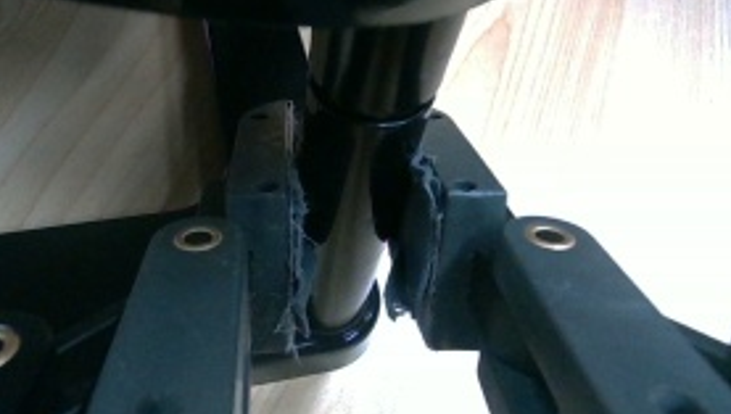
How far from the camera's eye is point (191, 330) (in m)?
0.059

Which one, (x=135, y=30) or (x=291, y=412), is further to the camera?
(x=135, y=30)

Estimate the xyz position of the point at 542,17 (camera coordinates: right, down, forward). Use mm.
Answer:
(63, -68, 208)

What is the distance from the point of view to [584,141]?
0.179 m

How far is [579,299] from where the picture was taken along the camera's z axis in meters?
0.068

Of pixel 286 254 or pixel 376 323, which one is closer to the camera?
pixel 286 254

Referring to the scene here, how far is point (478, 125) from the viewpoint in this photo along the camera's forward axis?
0.176m

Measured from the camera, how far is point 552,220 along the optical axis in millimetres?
84

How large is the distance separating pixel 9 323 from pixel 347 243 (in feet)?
0.171

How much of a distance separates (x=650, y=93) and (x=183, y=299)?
7.06 inches

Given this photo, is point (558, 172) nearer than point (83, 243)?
No

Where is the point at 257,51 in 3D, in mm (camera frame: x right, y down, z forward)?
(-33, -47, 168)

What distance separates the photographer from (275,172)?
0.281ft

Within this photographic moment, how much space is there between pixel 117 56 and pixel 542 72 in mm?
137

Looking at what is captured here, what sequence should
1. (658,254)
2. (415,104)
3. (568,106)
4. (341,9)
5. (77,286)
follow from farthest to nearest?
1. (568,106)
2. (658,254)
3. (77,286)
4. (415,104)
5. (341,9)

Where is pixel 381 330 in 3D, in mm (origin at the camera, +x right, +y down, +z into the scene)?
(3, 28, 136)

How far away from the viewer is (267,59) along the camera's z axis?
16.7 cm

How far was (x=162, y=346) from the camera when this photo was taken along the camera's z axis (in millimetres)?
57

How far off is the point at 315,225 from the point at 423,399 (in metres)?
0.056

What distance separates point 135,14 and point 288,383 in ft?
0.430

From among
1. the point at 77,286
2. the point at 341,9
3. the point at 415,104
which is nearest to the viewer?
the point at 341,9

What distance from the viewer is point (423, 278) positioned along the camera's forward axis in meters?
0.087

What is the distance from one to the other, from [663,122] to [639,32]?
0.140 feet
